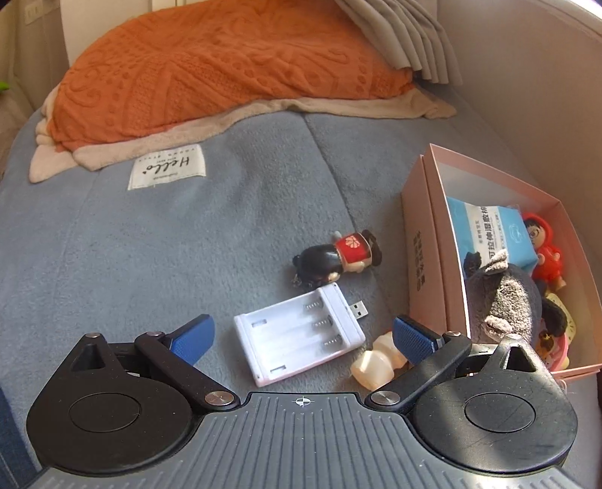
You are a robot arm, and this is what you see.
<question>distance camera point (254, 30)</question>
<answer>Estimated at 0.360 meters.</answer>
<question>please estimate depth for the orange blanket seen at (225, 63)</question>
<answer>About 0.304 meters.</answer>
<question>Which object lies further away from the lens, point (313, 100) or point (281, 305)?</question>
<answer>Probably point (313, 100).</answer>
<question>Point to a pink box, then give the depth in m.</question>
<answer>(425, 240), 0.197 meters</answer>
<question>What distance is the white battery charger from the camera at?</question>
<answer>It's about 0.179 meters away.</answer>
